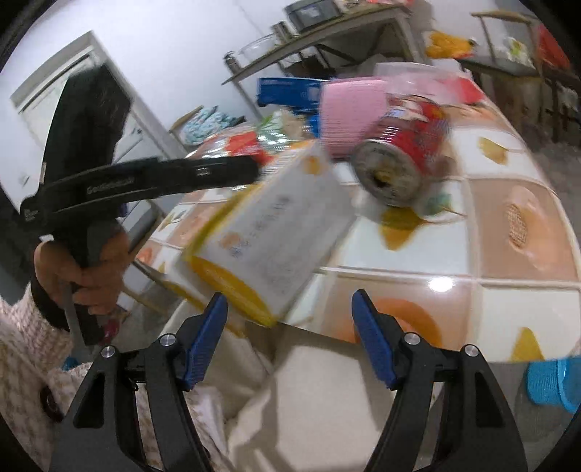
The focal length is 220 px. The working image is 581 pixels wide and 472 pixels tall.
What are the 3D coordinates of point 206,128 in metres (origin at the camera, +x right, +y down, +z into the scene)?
(-0.619, -0.845, 1.466)

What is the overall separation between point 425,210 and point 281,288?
12.3 centimetres

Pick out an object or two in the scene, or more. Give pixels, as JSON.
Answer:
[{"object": "tiled desk", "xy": [508, 261]}]

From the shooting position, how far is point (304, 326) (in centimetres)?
14.4

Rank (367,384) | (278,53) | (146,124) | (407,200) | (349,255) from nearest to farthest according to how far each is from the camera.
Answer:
(367,384) → (407,200) → (349,255) → (278,53) → (146,124)

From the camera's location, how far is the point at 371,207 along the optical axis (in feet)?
0.593

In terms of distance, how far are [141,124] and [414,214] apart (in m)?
2.095

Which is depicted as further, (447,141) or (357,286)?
(447,141)

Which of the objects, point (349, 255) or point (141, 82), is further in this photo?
point (141, 82)

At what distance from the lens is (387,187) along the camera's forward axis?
149 mm

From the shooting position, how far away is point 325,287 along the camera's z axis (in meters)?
0.155

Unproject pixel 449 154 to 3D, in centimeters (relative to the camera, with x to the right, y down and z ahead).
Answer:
(16.1, -8.6, 16.9)

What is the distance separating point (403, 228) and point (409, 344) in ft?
0.339

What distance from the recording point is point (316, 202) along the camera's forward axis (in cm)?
15.3

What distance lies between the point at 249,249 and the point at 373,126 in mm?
126

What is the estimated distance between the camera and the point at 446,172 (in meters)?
0.157

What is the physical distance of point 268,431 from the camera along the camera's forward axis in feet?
0.436

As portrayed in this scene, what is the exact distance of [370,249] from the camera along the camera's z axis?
0.507 ft
